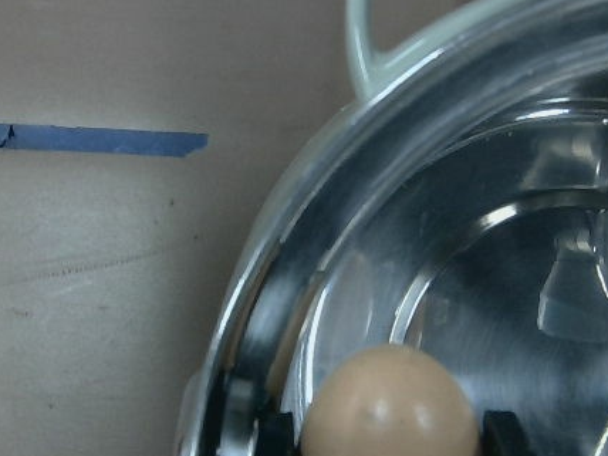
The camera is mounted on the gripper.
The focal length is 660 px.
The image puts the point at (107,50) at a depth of 26.8 centimeters.
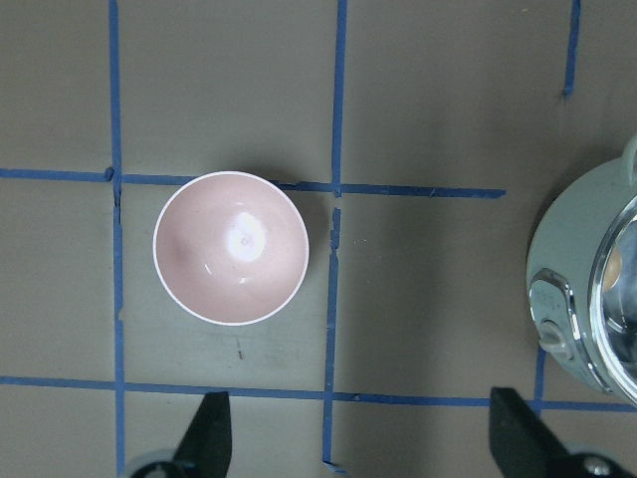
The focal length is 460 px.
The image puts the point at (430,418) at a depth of 52.9 centimeters.
